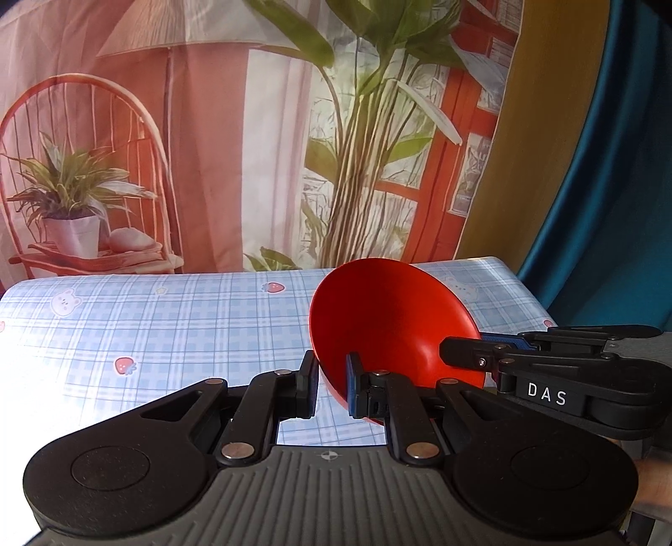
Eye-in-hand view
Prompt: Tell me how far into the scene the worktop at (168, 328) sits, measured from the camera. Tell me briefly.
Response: Somewhere near 32.9cm.

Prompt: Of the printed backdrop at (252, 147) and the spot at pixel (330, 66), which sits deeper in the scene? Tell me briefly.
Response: Looks like the printed backdrop at (252, 147).

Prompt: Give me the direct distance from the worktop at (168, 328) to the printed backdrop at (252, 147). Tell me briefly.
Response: ~25.3cm

